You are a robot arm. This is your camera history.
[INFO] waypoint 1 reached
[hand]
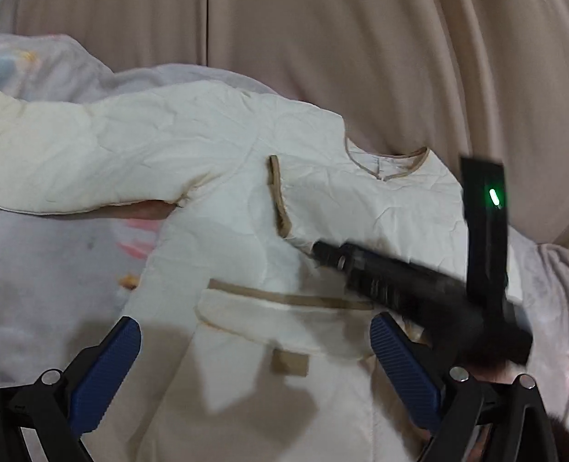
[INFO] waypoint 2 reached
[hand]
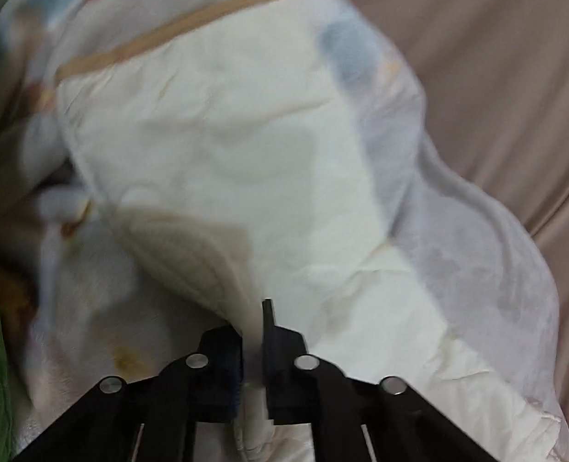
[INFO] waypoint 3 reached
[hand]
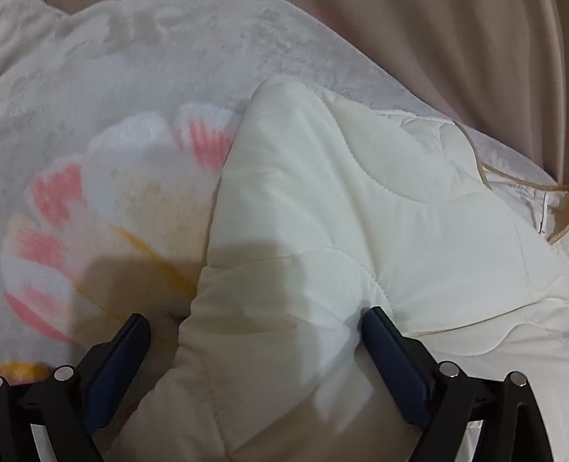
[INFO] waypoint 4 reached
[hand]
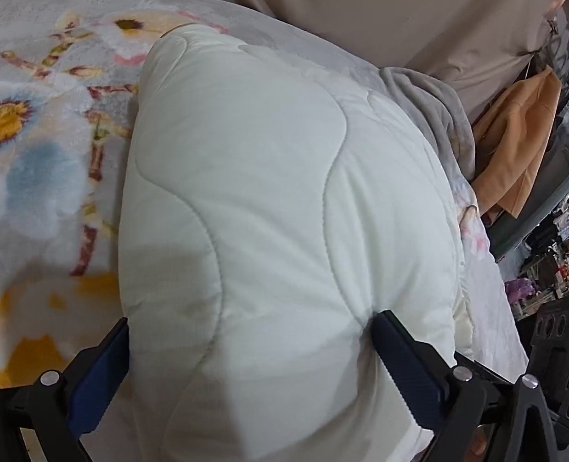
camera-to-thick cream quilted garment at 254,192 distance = 104 mm.
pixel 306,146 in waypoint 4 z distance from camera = 118 mm.
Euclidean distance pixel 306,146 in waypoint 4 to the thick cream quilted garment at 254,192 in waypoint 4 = 33 mm.
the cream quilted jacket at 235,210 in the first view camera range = 283 mm.
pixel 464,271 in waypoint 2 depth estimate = 277 mm.
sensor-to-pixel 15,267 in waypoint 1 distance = 171 mm.
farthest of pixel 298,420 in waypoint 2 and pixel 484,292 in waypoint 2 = Pixel 484,292 in waypoint 2.
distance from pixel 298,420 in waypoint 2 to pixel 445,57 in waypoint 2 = 380 mm.
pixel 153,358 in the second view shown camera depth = 101 mm.
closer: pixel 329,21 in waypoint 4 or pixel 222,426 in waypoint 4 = Pixel 222,426 in waypoint 4.
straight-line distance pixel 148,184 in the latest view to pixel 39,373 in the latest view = 119 mm.
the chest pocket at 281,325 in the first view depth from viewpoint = 221 mm.
